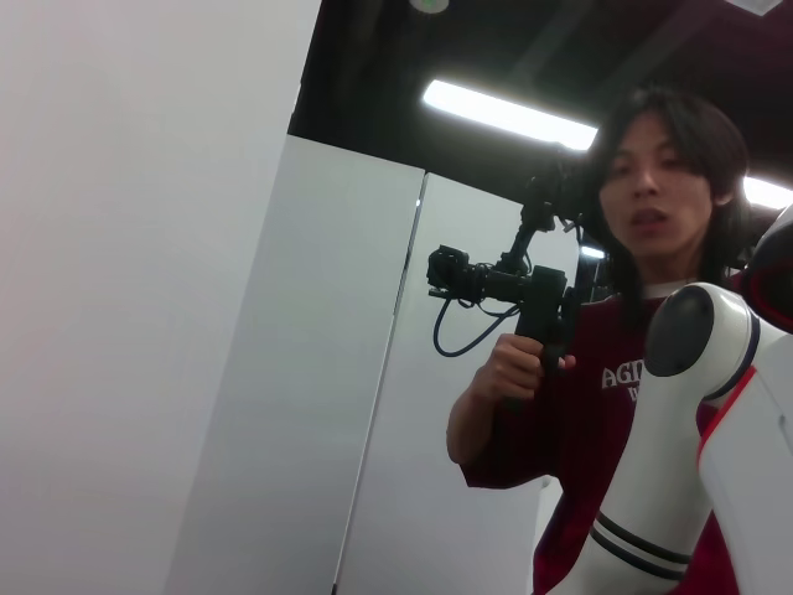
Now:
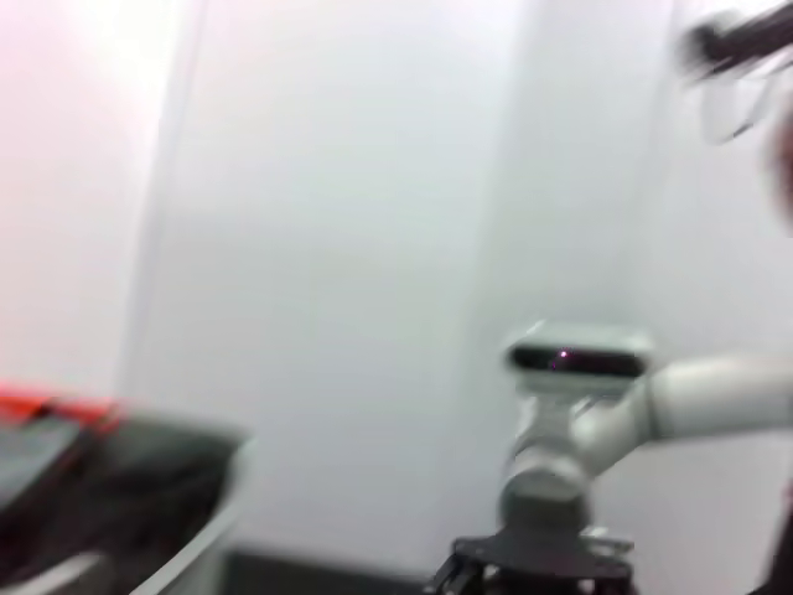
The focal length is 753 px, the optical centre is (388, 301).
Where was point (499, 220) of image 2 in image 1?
[196, 450]
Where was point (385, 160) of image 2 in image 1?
[73, 375]
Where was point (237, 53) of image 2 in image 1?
out of view
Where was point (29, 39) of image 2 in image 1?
out of view
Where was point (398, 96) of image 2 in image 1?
[98, 308]
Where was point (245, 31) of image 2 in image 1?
out of view
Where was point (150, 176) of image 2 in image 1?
out of view
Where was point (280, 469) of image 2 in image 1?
out of view
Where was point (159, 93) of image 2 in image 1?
out of view
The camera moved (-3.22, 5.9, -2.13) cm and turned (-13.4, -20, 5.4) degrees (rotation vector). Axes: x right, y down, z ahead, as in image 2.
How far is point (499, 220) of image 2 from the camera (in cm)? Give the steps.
In image 1: (196, 450)
Lens distortion: small
With the camera's turn undone = (196, 450) rotated by (13.4, 20, -5.4) degrees = (471, 273)
Disparity in y = 273 − 220 = 53 px
Pixels from centre = 273 − 301 = -28 px
Depth = (focal length × move down − pixels from centre × move ahead) / disparity = (753 × 5.9 − (-28) × (-2.13)) / 53 = (4442.7 − 59.64) / 53 = 4383.06 / 53 = 82.7 cm
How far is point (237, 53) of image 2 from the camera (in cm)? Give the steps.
In image 1: out of view, so can't triangulate
Depth ≈ 81.5 cm
